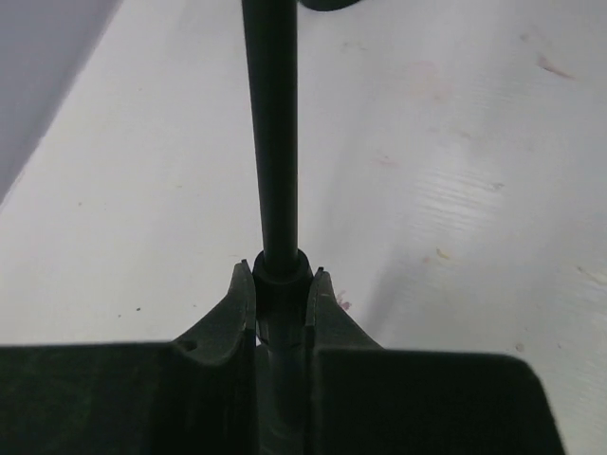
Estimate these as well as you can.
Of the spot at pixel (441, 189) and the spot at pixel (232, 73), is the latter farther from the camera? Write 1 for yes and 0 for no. 1
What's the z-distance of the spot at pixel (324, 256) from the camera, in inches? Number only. 11.4
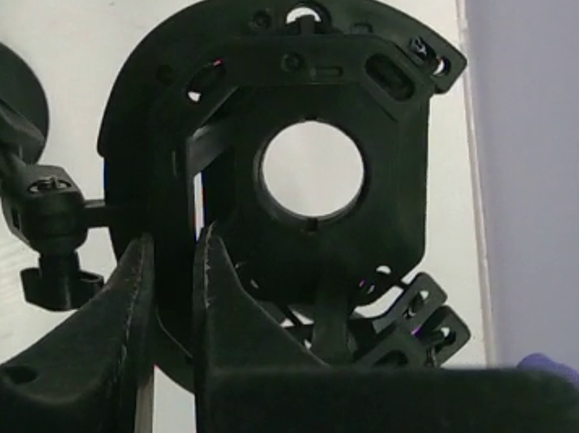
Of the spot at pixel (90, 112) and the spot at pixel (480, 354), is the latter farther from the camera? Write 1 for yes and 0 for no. 1
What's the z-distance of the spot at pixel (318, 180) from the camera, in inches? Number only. 22.5
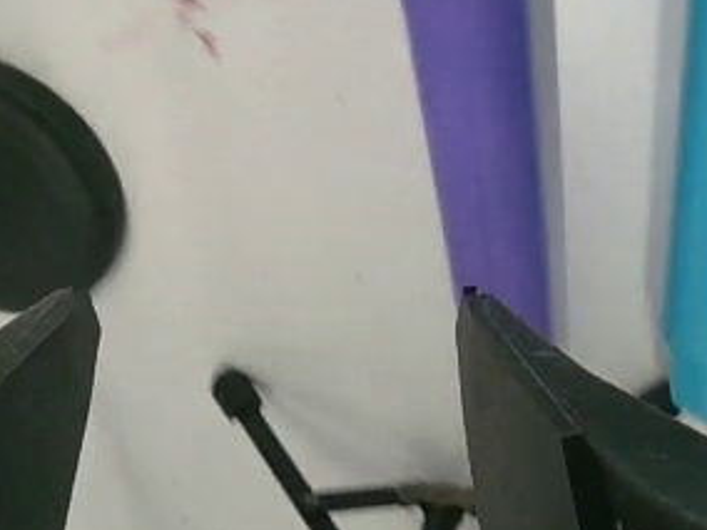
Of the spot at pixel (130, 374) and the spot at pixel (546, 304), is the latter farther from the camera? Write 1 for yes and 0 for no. 0
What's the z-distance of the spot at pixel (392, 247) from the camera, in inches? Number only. 13.7
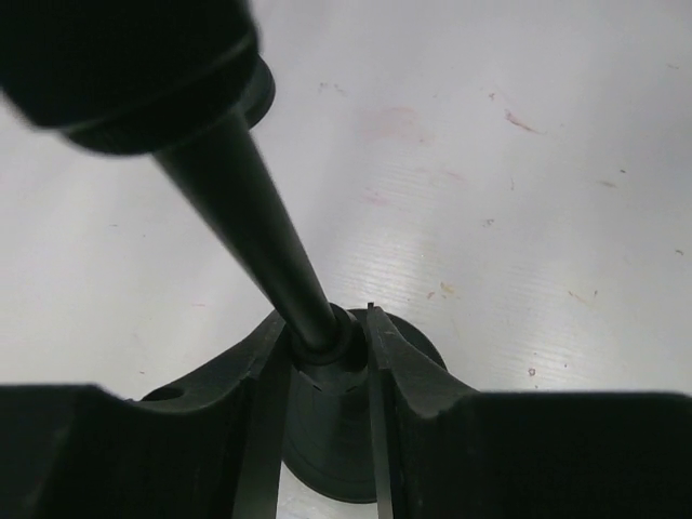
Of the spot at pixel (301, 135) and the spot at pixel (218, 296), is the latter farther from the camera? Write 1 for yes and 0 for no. 0
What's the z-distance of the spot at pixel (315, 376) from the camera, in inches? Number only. 5.3
